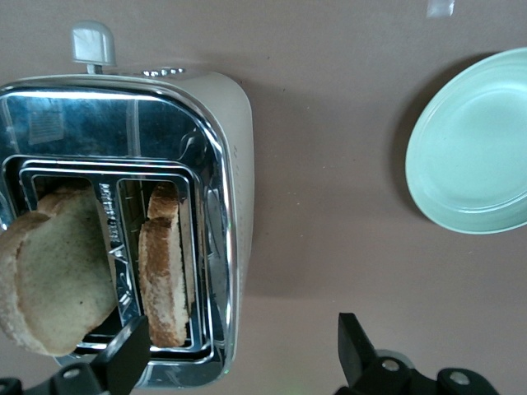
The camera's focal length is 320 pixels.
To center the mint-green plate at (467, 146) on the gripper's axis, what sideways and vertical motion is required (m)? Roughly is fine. right 0.23, then up 0.11
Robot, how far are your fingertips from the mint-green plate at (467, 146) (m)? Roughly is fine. 0.32
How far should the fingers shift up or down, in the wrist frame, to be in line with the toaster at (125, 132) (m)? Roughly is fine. up 0.10
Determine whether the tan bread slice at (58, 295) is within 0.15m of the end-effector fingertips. yep
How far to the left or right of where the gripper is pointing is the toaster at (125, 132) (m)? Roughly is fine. left 0.07
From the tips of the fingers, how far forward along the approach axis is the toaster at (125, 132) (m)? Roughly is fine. 0.02
